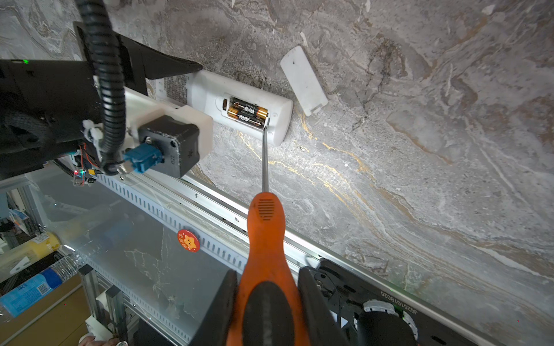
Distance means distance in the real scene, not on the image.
The distance separating the spot at pixel (344, 32) and the spot at pixel (246, 299) is roughly 0.203m.
A string stretched from the spot at pixel (175, 35) to the spot at pixel (324, 55) would measure 0.180m.
The spot at pixel (361, 50) sits 0.171m from the camera.
Taking depth into account, the spot at pixel (361, 50) and the spot at pixel (276, 331) are 0.201m apart.
The range from the camera to the spot at pixel (276, 331) is 0.061m.
The scene depth at the spot at pixel (246, 299) is 0.072m.
The spot at pixel (117, 318) sits 0.640m from the camera.
In this image, the depth of the spot at pixel (175, 35) is roughly 0.234m.
